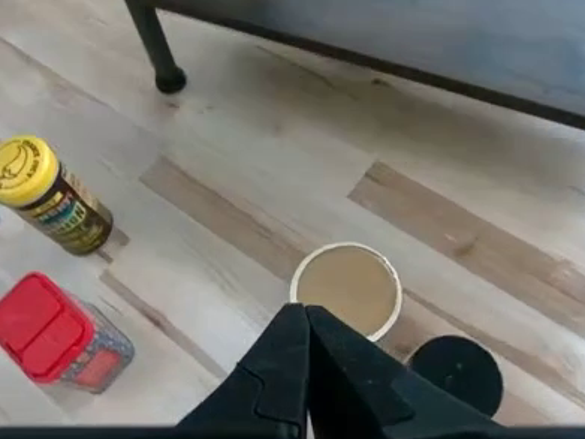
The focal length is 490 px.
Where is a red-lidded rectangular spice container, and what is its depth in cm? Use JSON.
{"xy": [53, 331], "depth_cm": 29.8}
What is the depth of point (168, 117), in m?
0.451
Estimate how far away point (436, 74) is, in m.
0.299
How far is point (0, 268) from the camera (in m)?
0.411
